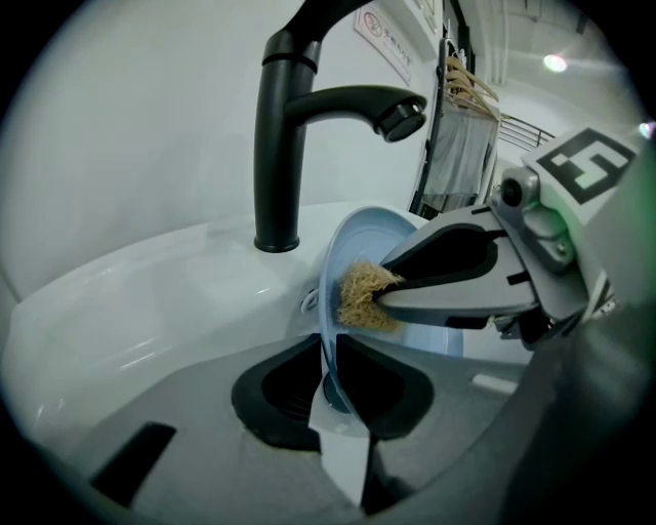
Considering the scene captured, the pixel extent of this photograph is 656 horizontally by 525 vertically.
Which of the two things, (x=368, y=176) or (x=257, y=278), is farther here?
(x=368, y=176)

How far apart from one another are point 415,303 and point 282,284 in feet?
0.306

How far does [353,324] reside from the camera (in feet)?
0.389

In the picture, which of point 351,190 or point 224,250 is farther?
point 351,190

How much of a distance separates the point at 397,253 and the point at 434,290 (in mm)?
45

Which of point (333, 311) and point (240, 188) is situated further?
point (240, 188)

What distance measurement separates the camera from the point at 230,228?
5.90 inches

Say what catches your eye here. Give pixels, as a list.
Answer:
- faucet spout (395,112)

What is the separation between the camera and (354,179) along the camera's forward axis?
0.308 metres

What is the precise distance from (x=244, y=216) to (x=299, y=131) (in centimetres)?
12.5

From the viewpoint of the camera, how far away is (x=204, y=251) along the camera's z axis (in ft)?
0.379

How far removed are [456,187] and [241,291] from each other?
1.007 metres

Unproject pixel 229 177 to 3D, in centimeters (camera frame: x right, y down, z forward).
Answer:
(-12.0, -10.0, 15.8)

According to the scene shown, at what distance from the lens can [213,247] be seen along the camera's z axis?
0.401ft

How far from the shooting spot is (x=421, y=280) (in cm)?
9.0

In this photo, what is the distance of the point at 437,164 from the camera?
2.145 ft

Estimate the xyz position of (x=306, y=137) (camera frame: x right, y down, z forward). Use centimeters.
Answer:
(-3.2, -18.8, 20.2)

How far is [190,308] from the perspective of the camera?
7.9cm
